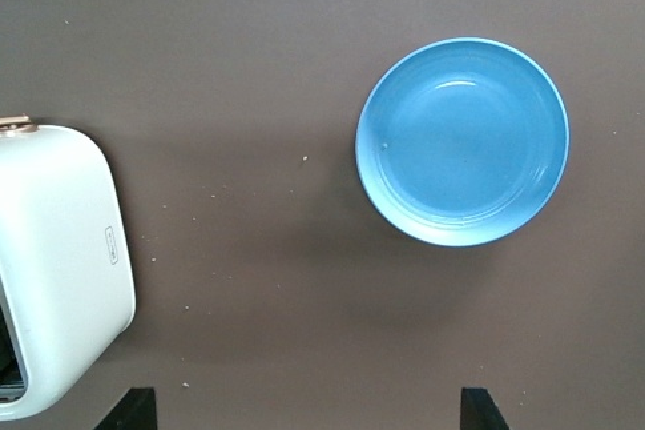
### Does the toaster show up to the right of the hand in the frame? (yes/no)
No

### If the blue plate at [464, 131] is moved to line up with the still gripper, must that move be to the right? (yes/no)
No

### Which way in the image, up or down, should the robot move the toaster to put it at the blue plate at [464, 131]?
up

